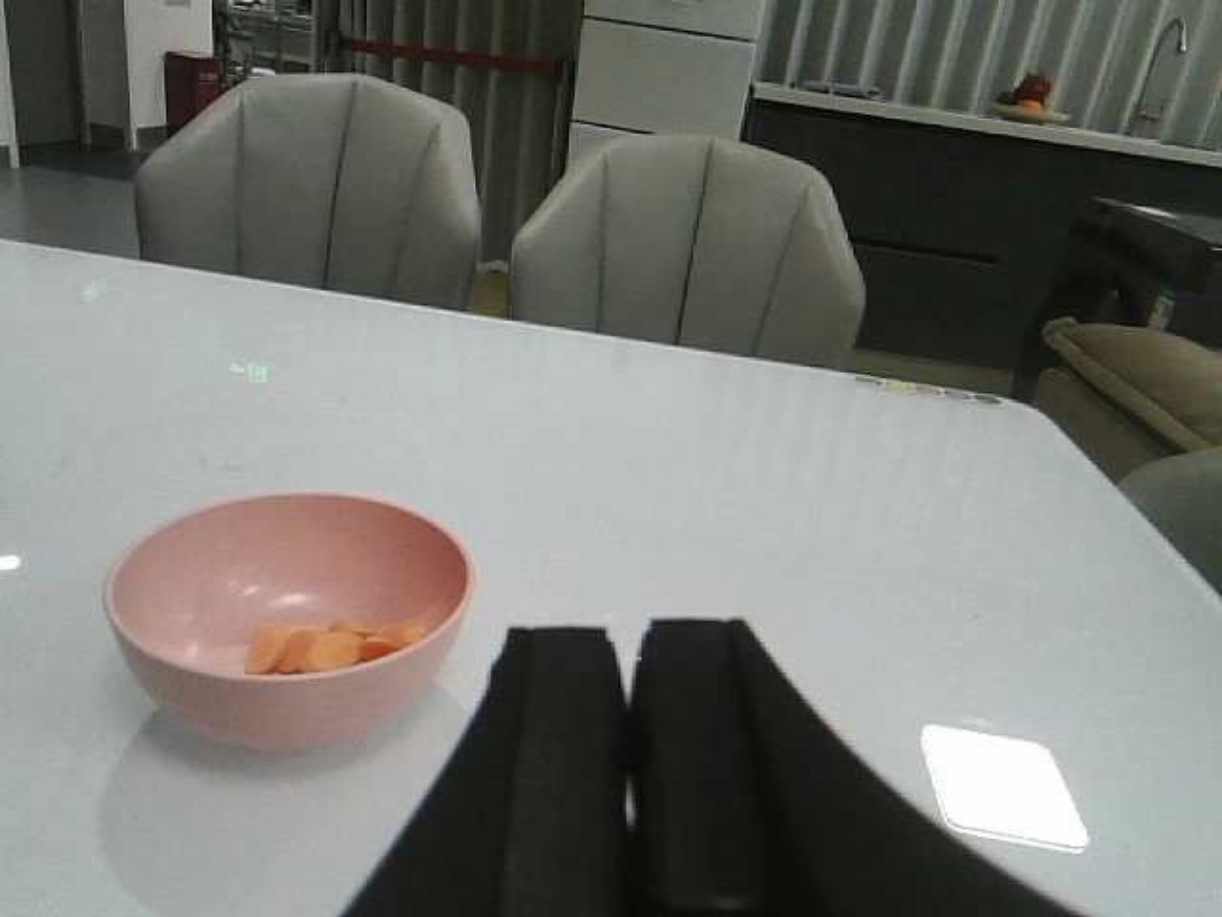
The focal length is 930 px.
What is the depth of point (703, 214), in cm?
126.3
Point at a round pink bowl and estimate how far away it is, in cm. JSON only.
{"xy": [222, 572], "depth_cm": 39.6}
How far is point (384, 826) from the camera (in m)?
0.33
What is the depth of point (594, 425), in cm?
70.5
